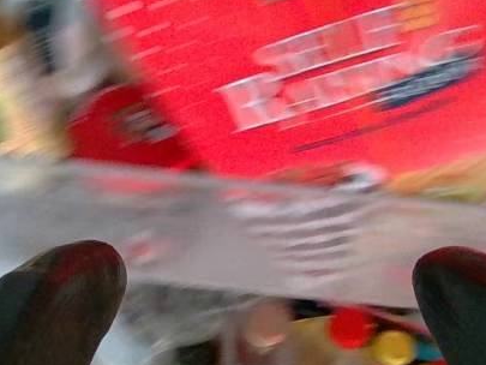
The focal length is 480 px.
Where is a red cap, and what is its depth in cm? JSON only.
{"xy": [352, 328], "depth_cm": 43.4}
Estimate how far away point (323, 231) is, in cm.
20.4
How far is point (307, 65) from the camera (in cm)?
16.1
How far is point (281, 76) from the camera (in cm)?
16.6
